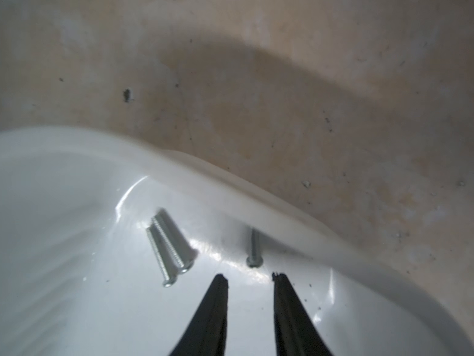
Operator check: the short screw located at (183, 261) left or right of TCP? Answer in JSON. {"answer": "left"}
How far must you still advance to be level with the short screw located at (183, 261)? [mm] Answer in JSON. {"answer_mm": 21}
